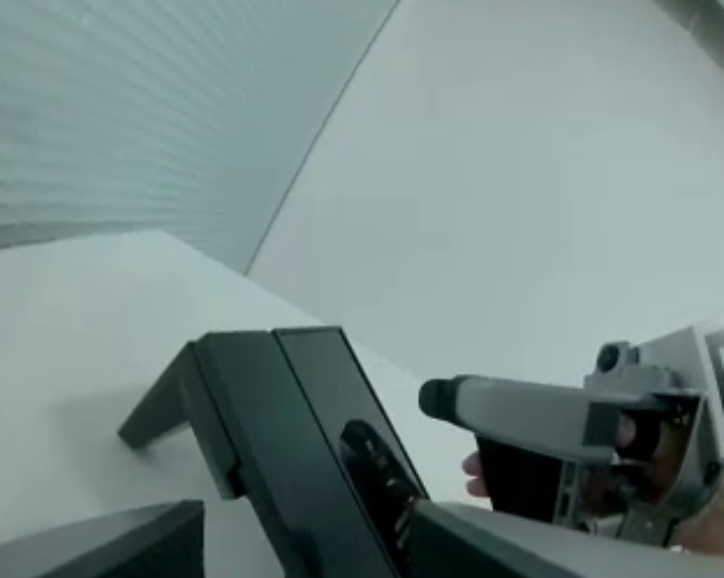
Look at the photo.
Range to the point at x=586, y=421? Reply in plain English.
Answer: Close to 13.0 centimetres.
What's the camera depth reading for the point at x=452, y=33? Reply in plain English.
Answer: 107.1 centimetres.
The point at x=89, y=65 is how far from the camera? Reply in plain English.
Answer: Somewhere near 25.7 centimetres.
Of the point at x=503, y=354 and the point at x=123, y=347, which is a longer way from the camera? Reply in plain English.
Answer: It would be the point at x=503, y=354.
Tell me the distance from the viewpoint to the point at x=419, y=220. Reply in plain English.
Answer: That's 118.1 centimetres.
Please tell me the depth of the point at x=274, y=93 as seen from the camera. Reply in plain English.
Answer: Depth: 68.2 centimetres.
